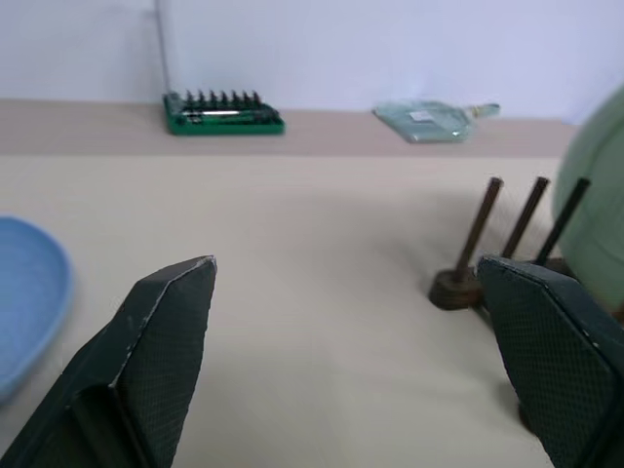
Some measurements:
What depth would a depth sensor at the camera report for the blue plate near (24, 303), in centimetres?
Approximately 19.5 cm.
nearer the camera? the surface at (248, 99) or the surface at (342, 261)
Going with the surface at (342, 261).
What's the z-distance of the surface at (170, 404) from the camera, in centimetres?
Somewhere near 7.1 cm.
What distance separates the surface at (342, 244) from the camera, in centimetres?
30.4 cm.
I need to know if the surface at (184, 328) is closer than 3.4 cm to the camera.
No.
Need to know the nearer one: the surface at (318, 399) or the surface at (260, 82).
Should be the surface at (318, 399).
Using depth, how far is the surface at (342, 261) from the blue plate near (24, 303), in centimetres?
~19.4 cm
